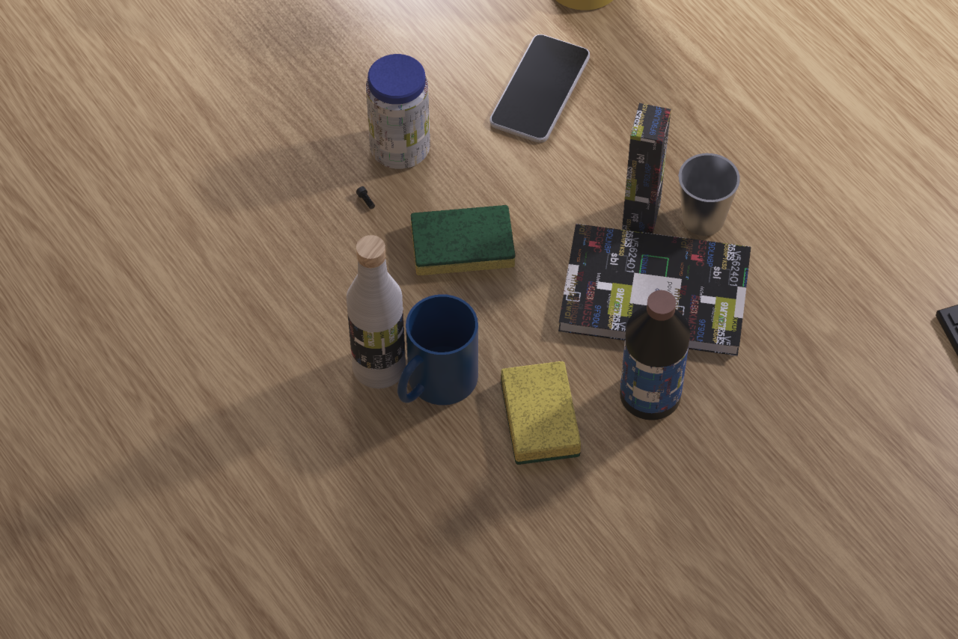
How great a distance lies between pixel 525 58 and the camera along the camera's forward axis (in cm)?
271.5

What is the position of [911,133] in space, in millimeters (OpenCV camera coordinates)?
(521, -224, 2660)

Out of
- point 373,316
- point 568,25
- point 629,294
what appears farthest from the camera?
point 568,25

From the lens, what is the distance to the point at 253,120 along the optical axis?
2673mm

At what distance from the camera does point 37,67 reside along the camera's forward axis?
107.03 inches

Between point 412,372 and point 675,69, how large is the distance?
59.0cm

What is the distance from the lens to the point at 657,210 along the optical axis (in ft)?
8.45

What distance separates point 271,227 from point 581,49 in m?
0.46

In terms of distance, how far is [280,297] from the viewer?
253.0 cm

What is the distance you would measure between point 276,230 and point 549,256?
1.054 ft

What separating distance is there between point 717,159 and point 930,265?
277mm

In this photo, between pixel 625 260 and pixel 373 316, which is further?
pixel 625 260

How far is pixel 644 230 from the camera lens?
8.430 feet

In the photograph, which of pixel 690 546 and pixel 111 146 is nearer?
pixel 690 546

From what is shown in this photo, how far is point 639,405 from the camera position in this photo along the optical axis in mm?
2420

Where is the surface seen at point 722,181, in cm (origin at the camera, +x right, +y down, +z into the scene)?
(28.3, -16.0, 256.2)

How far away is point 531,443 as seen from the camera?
2.39m

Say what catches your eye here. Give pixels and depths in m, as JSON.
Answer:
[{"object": "mug", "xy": [440, 334], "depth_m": 2.468}, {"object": "box", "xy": [646, 167], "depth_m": 2.472}]
